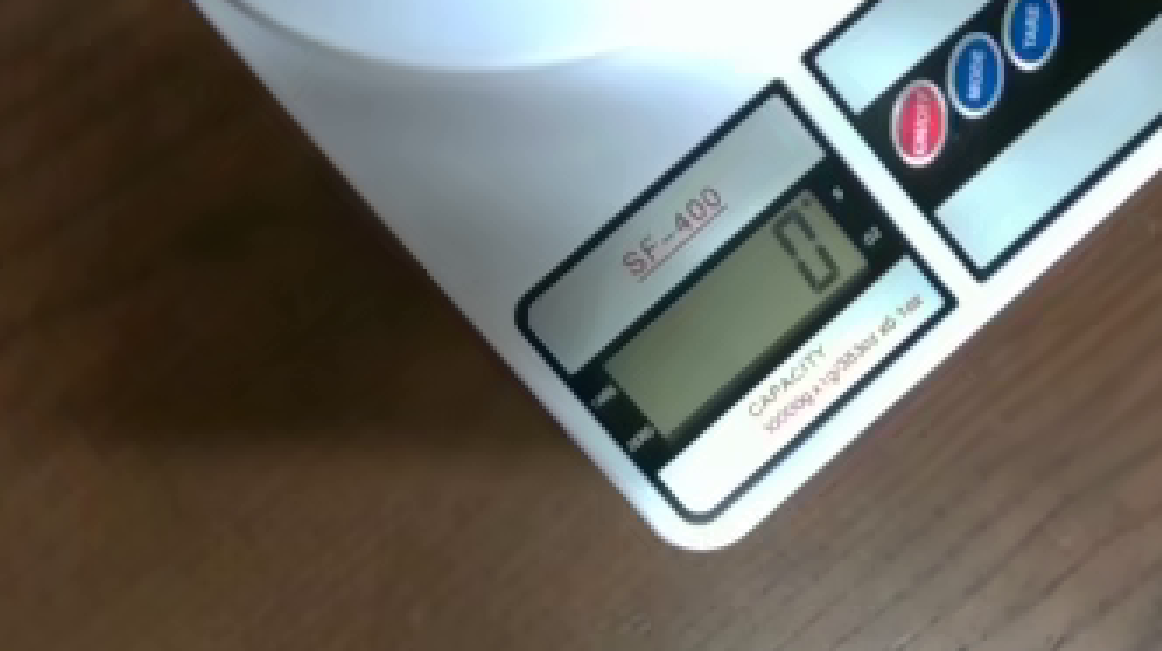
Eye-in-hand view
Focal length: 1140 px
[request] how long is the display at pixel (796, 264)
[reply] 5.1 cm
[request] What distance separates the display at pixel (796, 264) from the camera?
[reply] 21.7 cm
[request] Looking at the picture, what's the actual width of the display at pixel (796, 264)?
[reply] 1.9 cm
